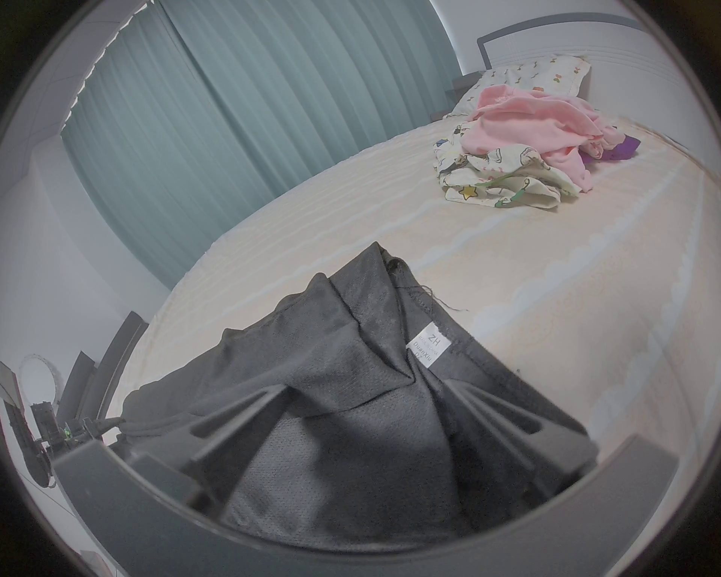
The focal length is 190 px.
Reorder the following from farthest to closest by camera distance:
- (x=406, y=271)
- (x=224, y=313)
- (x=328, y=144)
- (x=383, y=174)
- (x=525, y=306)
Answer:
(x=328, y=144), (x=383, y=174), (x=224, y=313), (x=406, y=271), (x=525, y=306)

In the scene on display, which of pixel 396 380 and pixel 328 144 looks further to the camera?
pixel 328 144

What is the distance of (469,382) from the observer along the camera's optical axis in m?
0.081

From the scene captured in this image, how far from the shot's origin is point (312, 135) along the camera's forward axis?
106.2 centimetres

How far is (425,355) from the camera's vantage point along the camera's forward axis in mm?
102

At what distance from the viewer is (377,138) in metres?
1.129

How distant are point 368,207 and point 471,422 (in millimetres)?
278

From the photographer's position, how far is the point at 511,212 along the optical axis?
0.143 metres

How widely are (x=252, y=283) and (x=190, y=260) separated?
2.006m

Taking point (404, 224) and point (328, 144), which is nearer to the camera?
point (404, 224)

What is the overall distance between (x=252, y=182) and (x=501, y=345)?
5.341 ft

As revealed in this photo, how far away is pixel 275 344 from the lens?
0.153 metres

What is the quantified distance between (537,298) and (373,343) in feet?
0.329

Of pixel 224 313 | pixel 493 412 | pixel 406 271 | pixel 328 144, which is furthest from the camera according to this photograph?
pixel 328 144

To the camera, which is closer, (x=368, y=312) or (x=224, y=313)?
(x=368, y=312)

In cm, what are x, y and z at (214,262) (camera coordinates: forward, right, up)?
(57.2, -50.3, 9.1)

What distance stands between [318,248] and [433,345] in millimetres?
199

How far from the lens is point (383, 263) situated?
155mm

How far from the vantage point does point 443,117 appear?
826 mm

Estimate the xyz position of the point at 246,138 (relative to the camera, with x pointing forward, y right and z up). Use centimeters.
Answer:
(99.5, -77.1, 101.8)

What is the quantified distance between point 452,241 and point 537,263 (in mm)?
67

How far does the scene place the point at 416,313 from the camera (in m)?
0.124

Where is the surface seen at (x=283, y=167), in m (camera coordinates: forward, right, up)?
(1.179, -0.540, 0.852)
